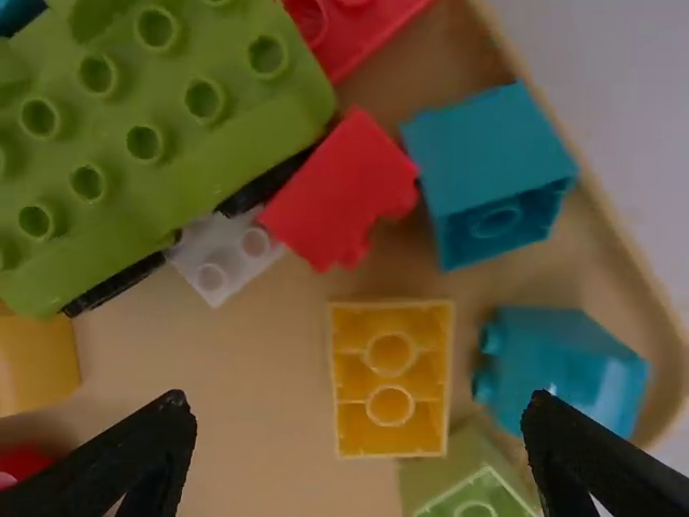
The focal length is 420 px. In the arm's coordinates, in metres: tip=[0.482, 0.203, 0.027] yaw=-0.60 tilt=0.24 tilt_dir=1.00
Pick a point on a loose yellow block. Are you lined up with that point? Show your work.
Loose yellow block: pixel (390, 374)
Spot straight below the gripper: (356, 370)
Offset right in the picture ≈ 0.009 m
Offset up in the picture ≈ 0.000 m
Picture right, in the arm's axes = (cos(yaw), sin(yaw)) = (cos(-0.60), sin(-0.60)) = (0.825, -0.565)
Picture up, in the arm's axes = (-sin(yaw), cos(yaw)) = (0.565, 0.825)
Move = offset right * picture right + offset up * picture up = 0.009 * (0.825, -0.565) + 0.000 * (0.565, 0.825) = (0.007, -0.005) m
Goal = tip + move = (0.482, 0.203) + (0.007, -0.005) = (0.489, 0.198) m
Distance to move = sqrt(0.007^2 + (-0.005)^2) = 0.009 m
Lined up (within 0.02 m)? 0.009 < 0.02, so yes
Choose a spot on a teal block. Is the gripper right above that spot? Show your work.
Teal block: pixel (565, 366)
Spot straight below the gripper: (356, 370)
Offset right in the picture ≈ 0.055 m
Offset up in the picture ≈ 0.003 m
Picture right, in the arm's axes = (cos(yaw), sin(yaw)) = (cos(-0.60), sin(-0.60)) = (0.825, -0.565)
Picture up, in the arm's axes = (-sin(yaw), cos(yaw)) = (0.565, 0.825)
Move = offset right * picture right + offset up * picture up = 0.055 * (0.825, -0.565) + 0.003 * (0.565, 0.825) = (0.047, -0.029) m
Goal = tip + move = (0.482, 0.203) + (0.047, -0.029) = (0.529, 0.174) m
Distance to move = sqrt(0.047^2 + (-0.029)^2) = 0.055 m
Lined up (within 0.02 m)? 0.055 >= 0.02, so no
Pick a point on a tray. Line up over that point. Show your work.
Tray: pixel (248, 377)
Spot straight below the gripper: (356, 370)
Offset right in the picture ≈ -0.035 m
Offset up in the picture ≈ -0.012 m
Picture right, in the arm's axes = (cos(yaw), sin(yaw)) = (cos(-0.60), sin(-0.60)) = (0.825, -0.565)
Picture up, in the arm's axes = (-sin(yaw), cos(yaw)) = (0.565, 0.825)
Move = offset right * picture right + offset up * picture up = -0.035 * (0.825, -0.565) + (-0.012) * (0.565, 0.825) = (-0.036, 0.010) m
Goal = tip + move = (0.482, 0.203) + (-0.036, 0.010) = (0.446, 0.213) m
Distance to move = sqrt((-0.036)^2 + 0.010^2) = 0.037 m
Lined up to begin with (within 0.02 m)? 0.037 >= 0.02, so no
